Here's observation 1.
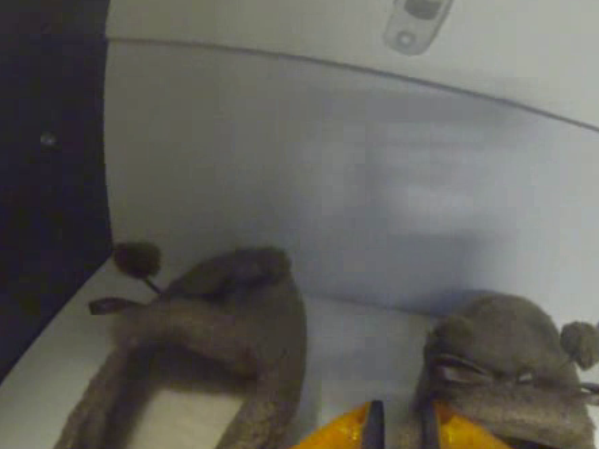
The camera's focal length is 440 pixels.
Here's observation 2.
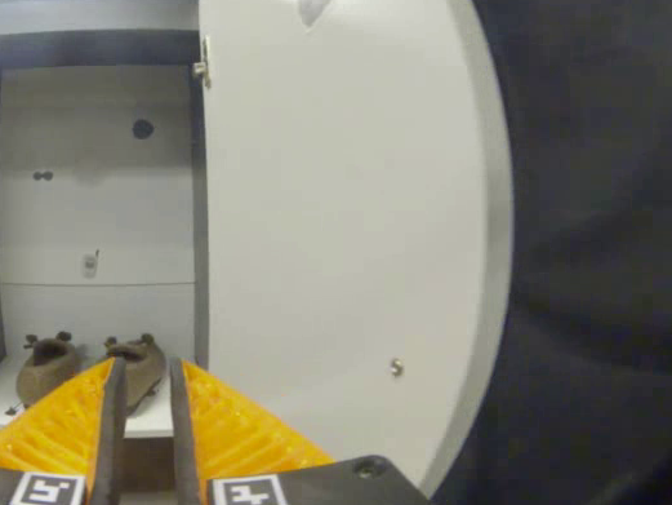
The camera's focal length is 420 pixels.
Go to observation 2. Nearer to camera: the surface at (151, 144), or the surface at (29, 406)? The surface at (29, 406)
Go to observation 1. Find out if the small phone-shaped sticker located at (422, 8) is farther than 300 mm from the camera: Nope
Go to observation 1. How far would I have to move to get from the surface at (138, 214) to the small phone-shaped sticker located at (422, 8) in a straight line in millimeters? 210 mm
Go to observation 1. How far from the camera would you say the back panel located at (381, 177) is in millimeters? 224 mm
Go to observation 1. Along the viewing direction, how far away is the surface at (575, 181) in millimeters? 200 mm
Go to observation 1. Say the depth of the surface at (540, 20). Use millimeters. 162 mm
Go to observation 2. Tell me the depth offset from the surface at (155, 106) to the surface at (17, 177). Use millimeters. -99 mm
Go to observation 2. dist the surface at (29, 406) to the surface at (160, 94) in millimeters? 604 mm
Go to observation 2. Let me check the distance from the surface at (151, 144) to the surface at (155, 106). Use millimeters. 78 mm
